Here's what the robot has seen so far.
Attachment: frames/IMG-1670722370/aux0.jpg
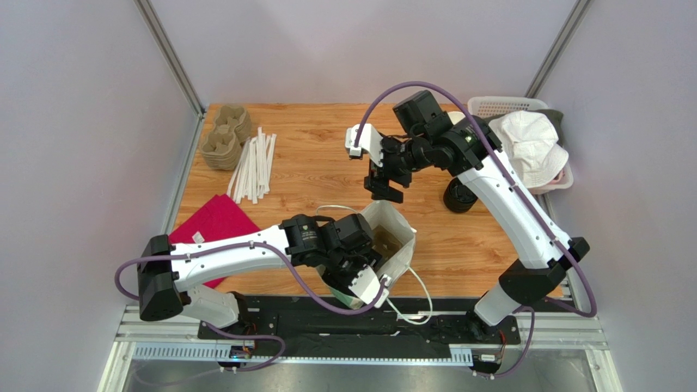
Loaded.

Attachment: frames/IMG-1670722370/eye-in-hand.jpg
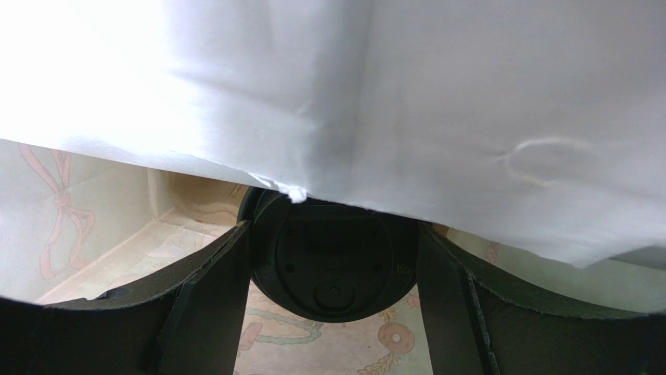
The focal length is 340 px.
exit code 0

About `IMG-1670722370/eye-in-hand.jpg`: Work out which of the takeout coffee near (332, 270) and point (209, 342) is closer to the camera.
point (209, 342)
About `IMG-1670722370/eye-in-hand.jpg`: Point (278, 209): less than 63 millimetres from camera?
nope
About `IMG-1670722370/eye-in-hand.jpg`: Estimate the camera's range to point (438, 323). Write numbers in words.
one hundred fourteen millimetres
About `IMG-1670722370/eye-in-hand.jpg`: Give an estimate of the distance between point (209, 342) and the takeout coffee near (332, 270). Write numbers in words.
sixty-one millimetres
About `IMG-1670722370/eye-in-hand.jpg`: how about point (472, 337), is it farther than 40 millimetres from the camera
yep
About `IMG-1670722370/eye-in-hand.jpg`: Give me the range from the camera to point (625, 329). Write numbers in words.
forty-three millimetres
